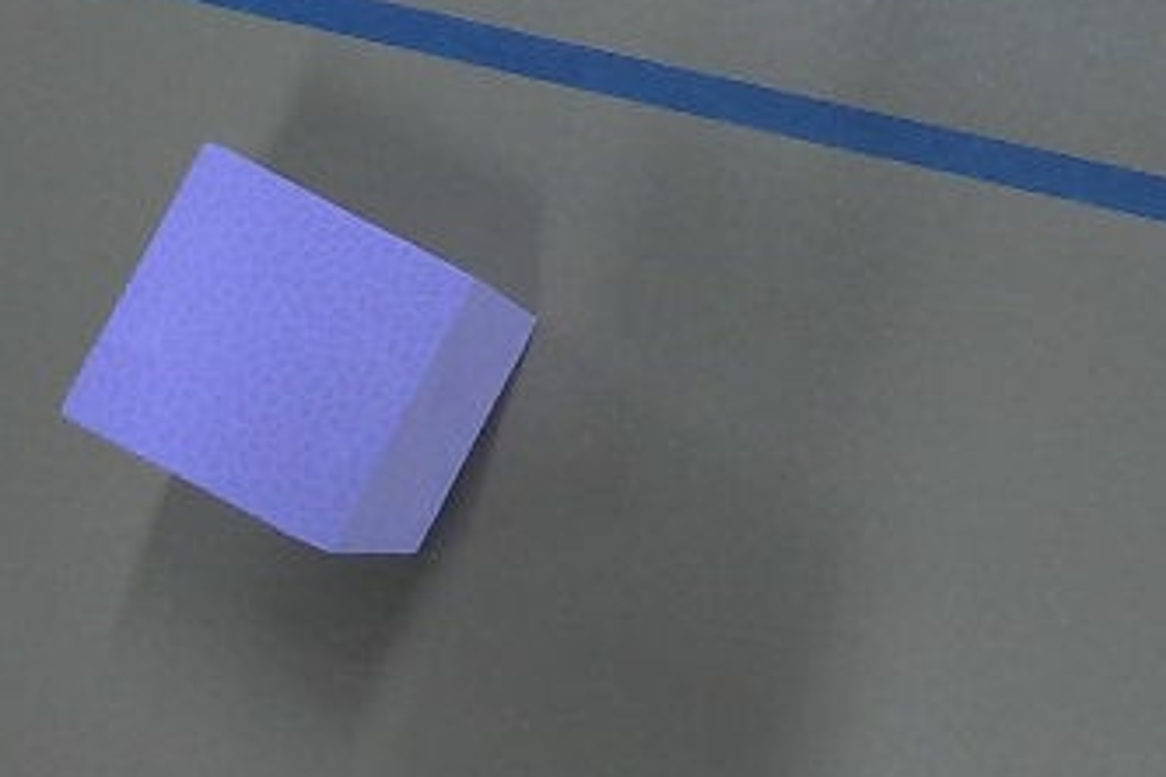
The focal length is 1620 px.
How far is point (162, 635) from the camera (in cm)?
37.2
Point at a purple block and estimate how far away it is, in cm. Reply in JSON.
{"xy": [292, 355], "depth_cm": 31.4}
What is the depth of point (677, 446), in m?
0.372
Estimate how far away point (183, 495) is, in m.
0.374
